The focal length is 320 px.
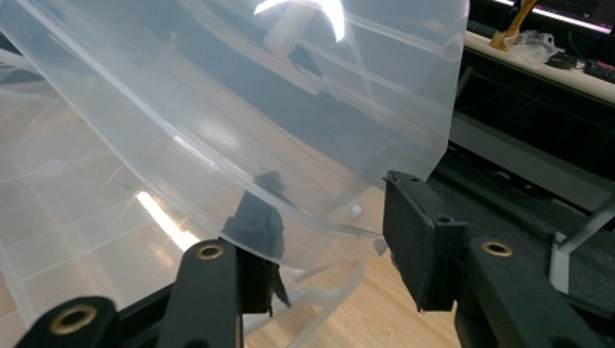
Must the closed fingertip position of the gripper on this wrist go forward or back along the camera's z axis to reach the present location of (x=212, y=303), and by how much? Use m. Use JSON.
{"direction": "back", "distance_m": 0.057}

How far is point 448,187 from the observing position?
65.28 inches

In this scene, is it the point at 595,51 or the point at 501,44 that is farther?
the point at 595,51

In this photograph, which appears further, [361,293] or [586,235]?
[586,235]

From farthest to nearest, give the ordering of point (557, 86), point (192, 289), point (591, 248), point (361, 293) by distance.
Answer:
point (591, 248)
point (557, 86)
point (361, 293)
point (192, 289)

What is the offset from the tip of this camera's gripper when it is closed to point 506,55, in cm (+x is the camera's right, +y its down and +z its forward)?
(59.8, -36.5, 83.7)

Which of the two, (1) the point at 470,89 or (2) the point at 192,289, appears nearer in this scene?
(2) the point at 192,289

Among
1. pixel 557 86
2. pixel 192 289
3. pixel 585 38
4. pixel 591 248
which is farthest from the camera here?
pixel 591 248

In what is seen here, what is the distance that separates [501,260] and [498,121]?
1.757m

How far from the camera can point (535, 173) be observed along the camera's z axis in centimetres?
137.3

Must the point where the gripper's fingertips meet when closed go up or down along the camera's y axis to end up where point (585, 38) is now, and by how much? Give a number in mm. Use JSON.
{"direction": "up", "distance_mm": 490}

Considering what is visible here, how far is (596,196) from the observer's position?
1.272m

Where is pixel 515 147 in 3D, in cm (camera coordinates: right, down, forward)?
(92.1, -11.7, 138.2)

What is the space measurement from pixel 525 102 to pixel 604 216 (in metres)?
0.575

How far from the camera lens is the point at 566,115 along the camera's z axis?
142.8 cm

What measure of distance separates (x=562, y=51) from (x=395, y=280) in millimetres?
1308

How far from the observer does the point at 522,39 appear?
38.26 inches

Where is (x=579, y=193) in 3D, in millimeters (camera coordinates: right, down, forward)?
(1138, 83, 1307)

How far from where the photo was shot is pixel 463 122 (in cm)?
148.0

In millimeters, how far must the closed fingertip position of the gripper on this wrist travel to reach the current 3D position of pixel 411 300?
258

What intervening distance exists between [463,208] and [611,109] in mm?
856

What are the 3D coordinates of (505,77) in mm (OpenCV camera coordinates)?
(551, -267, 868)

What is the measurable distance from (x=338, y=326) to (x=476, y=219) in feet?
4.760

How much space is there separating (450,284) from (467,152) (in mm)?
2008

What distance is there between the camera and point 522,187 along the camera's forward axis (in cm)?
173.8

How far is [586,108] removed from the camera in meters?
0.780

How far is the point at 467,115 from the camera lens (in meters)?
1.554
